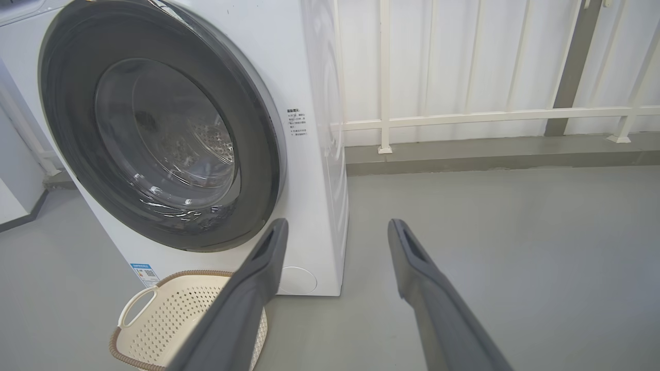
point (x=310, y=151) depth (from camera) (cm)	42.8
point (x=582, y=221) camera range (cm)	75.5
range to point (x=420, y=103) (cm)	116.4
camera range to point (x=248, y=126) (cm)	37.9
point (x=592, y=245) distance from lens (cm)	66.5
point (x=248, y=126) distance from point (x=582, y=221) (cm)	101.6
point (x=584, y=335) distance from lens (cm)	46.7
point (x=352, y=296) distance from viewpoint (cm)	63.3
